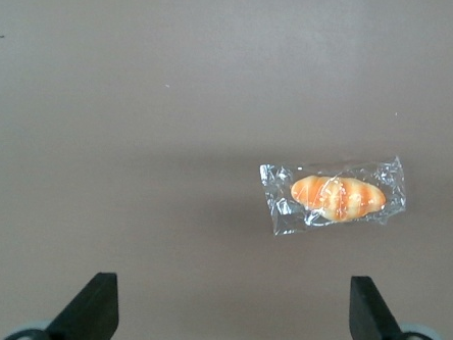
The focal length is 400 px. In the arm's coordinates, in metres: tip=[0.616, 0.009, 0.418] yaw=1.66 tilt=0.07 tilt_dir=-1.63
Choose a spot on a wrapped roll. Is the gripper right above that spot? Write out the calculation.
Wrapped roll: at (336, 196)
Where the gripper would land: (270, 125)
Gap right in the picture ≈ 0.093 m
Gap up in the picture ≈ -0.094 m
Picture right, in the arm's axes = (cos(yaw), sin(yaw)) = (cos(1.66), sin(1.66)) = (-0.089, 0.996)
Picture up, in the arm's axes = (-sin(yaw), cos(yaw)) = (-0.996, -0.089)
Move = gap right × picture right + gap up × picture up = 0.093 × (-0.089, 0.996) + (-0.094) × (-0.996, -0.089) = (0.085, 0.101) m
Goal = tip + move = (0.616, 0.009) + (0.085, 0.101) = (0.701, 0.110) m
Distance to move = √(0.085² + 0.101²) = 0.132 m
Lined up (within 0.02 m)? 0.132 ≥ 0.02, so no
